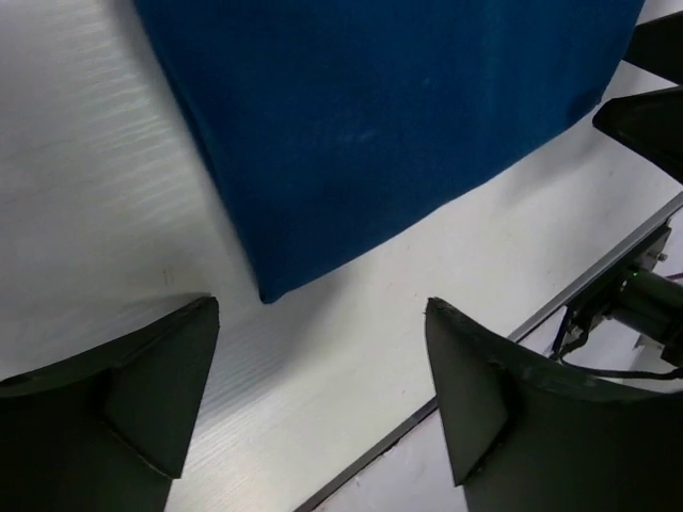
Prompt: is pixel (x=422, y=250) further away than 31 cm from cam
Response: no

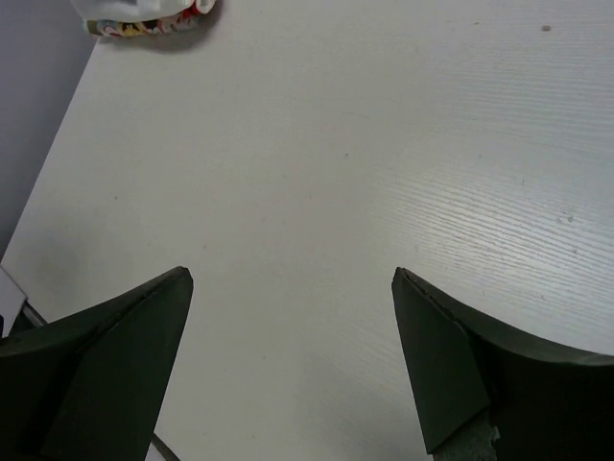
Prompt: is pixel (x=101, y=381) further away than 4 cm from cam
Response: yes

